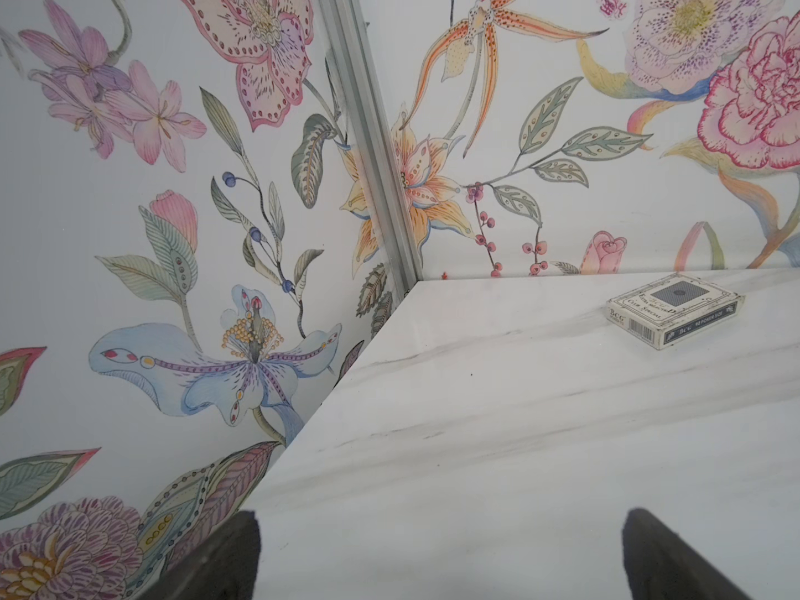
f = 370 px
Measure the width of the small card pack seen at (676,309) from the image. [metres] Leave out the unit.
0.096
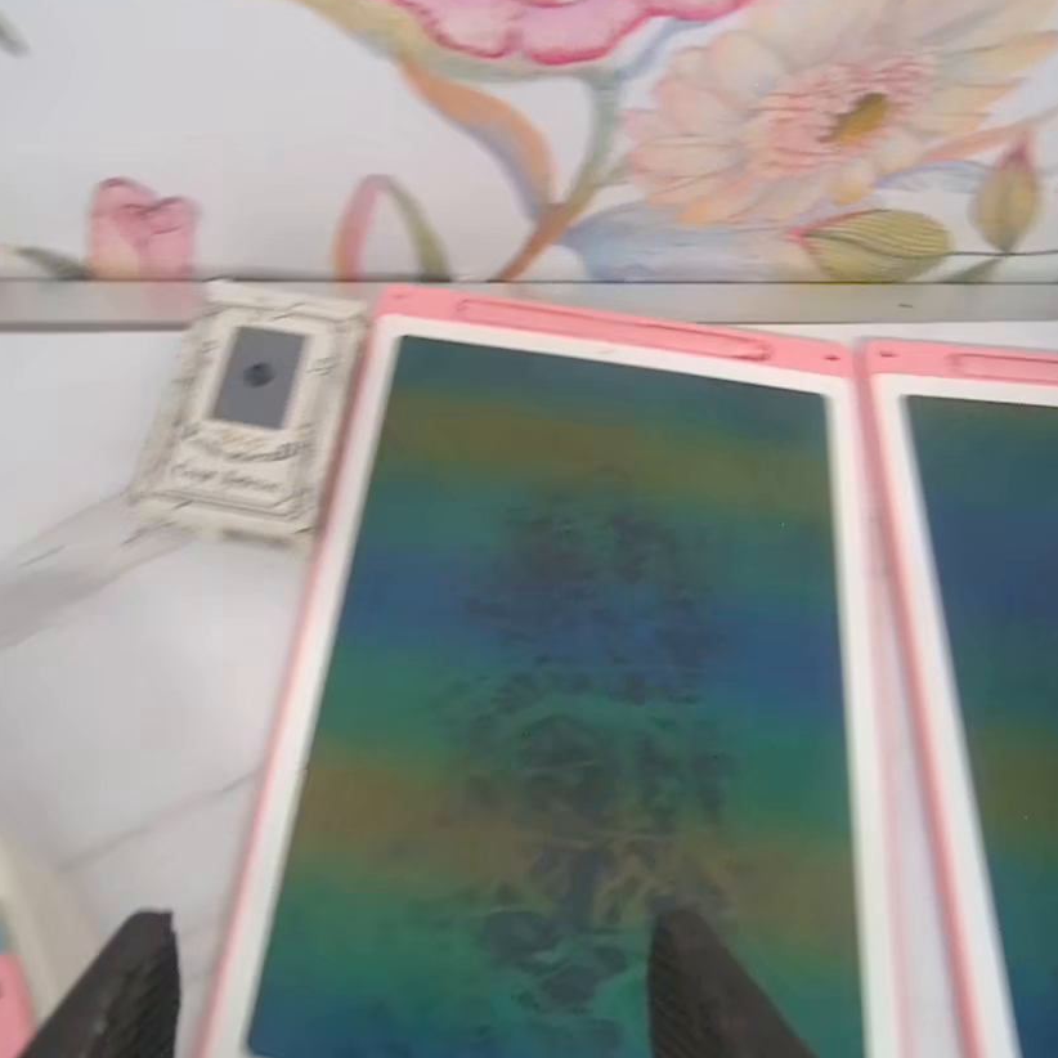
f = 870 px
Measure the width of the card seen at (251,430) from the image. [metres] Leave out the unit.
0.064
